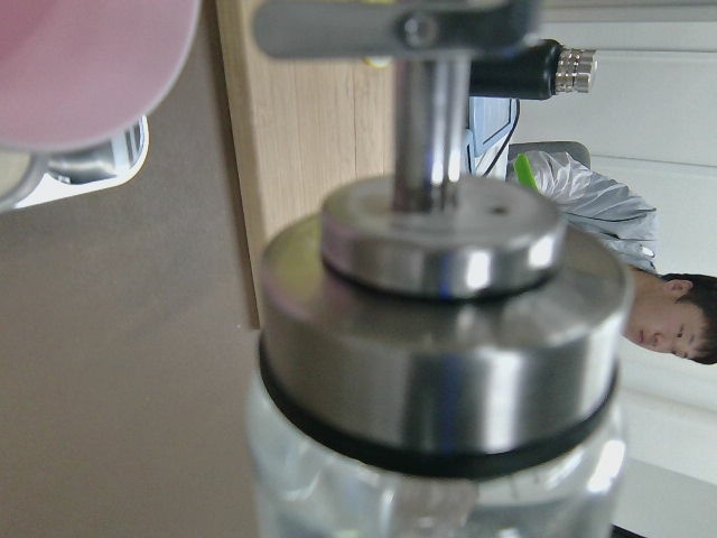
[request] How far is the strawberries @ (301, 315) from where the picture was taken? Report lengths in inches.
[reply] not in this picture
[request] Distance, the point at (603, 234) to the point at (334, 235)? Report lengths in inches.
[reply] 49.0 in
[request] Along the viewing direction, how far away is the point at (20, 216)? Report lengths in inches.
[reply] 8.2 in
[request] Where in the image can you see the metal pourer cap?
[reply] (443, 336)
